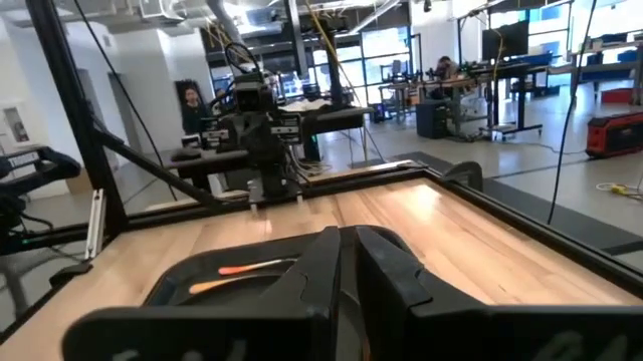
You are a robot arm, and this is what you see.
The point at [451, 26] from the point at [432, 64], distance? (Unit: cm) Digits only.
64.3
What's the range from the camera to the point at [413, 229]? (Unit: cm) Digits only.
55.2
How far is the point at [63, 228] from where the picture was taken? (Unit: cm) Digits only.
76.1
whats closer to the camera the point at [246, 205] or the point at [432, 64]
point at [246, 205]
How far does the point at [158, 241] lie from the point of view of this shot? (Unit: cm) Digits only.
66.7
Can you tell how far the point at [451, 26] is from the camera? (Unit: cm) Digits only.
513.0
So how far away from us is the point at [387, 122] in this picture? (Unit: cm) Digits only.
565.3
